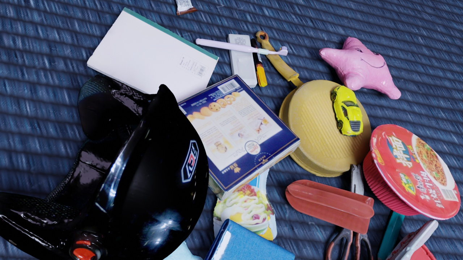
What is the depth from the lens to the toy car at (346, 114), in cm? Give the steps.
Opposite edges: (341, 85), (353, 136)
True span parallel to the image plane ≈ 10.2 cm
Span in the image = √((353 - 341)² + (136 - 85)²) = 52 px
Focal length ≈ 330 px
Distance from the camera = focal length × true span / span in the image = 330 × 10.2 / 52 = 64.7 cm
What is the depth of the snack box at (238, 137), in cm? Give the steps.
Opposite edges: (203, 89), (261, 173)
True span parallel to the image plane ≈ 17.8 cm
Span in the image = √((261 - 203)² + (173 - 89)²) = 102 px
Distance from the camera = focal length × true span / span in the image = 330 × 17.8 / 102 = 57.6 cm
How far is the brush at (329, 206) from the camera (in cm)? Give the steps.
Opposite edges: (285, 189), (373, 215)
True span parallel to the image plane ≈ 15.8 cm
Span in the image = √((373 - 285)² + (215 - 189)²) = 92 px
Distance from the camera = focal length × true span / span in the image = 330 × 15.8 / 92 = 56.7 cm
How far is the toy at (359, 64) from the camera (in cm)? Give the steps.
Opposite edges: (346, 38), (398, 99)
True span parallel to the image plane ≈ 17.8 cm
Span in the image = √((398 - 346)² + (99 - 38)²) = 80 px
Distance from the camera = focal length × true span / span in the image = 330 × 17.8 / 80 = 73.4 cm
